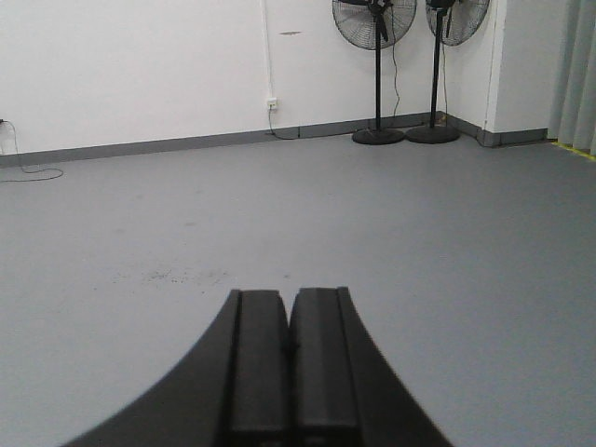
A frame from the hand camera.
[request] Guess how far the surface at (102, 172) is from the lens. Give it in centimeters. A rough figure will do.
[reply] 313 cm
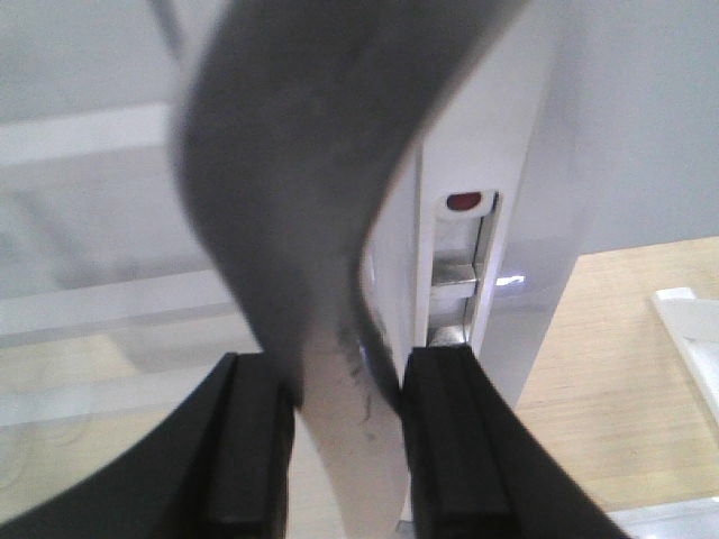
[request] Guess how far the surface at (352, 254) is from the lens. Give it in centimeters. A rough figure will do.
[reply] 8 cm
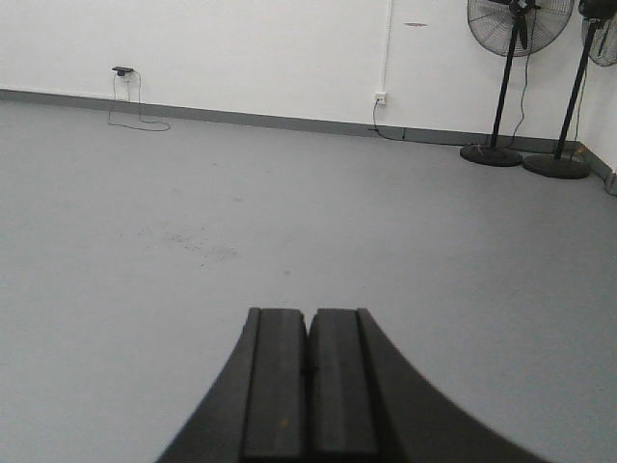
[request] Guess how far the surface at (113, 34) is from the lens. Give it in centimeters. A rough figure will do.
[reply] 368 cm
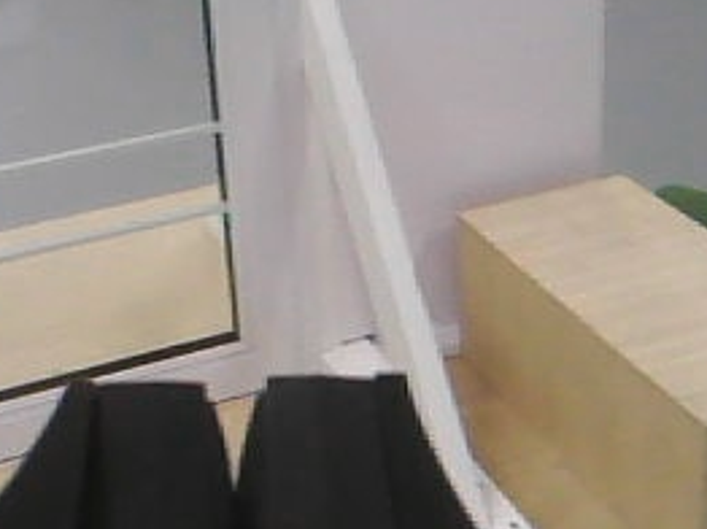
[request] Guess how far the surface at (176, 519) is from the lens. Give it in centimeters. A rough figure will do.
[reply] 10 cm
